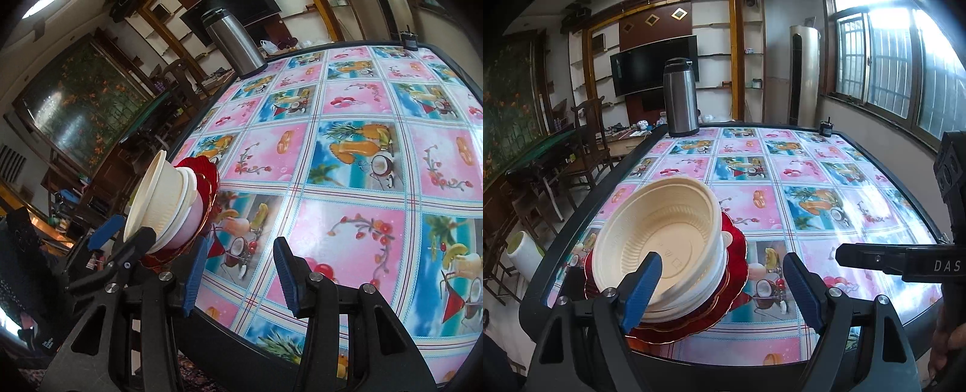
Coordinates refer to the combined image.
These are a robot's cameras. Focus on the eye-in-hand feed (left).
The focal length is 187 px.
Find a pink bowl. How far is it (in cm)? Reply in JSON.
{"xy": [193, 220], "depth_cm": 22.6}
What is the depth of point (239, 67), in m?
0.56
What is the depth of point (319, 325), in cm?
4.8
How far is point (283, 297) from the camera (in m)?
0.16
